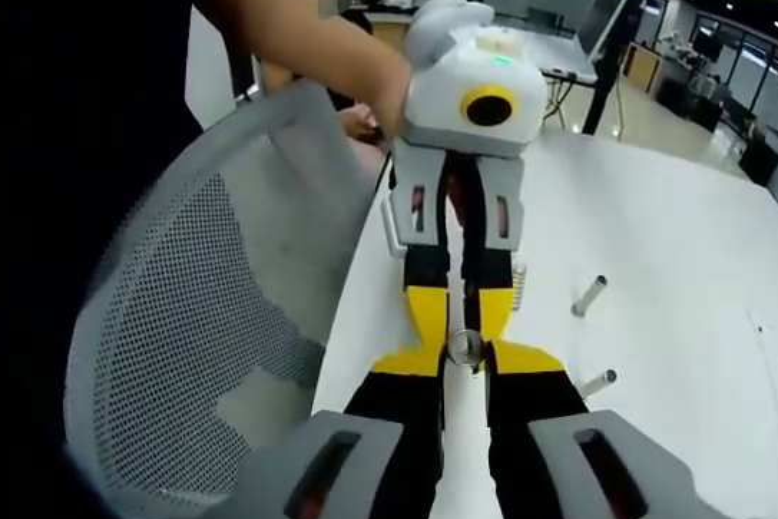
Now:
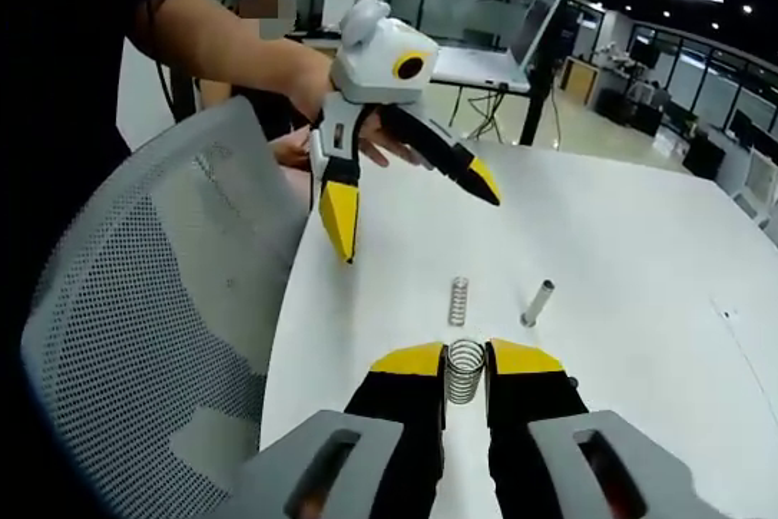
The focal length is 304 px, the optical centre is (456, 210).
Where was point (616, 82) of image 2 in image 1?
[679, 73]
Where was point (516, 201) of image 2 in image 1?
[575, 193]
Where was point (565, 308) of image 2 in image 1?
[613, 304]
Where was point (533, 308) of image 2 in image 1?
[584, 301]
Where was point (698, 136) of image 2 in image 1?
[756, 138]
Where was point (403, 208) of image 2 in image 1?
hidden
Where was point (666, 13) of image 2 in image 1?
[730, 6]
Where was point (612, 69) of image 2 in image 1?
[675, 59]
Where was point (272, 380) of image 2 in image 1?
[331, 349]
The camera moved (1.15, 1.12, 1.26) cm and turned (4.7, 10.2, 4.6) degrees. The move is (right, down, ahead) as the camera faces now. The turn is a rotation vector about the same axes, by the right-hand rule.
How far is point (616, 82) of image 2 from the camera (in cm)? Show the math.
In image 1: (679, 73)
Lens distortion: too large to triangulate
Depth by eye ≈ 402.9 cm
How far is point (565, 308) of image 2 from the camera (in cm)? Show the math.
In image 1: (613, 304)
Lens distortion: too large to triangulate
Depth by eye ≈ 29.9 cm
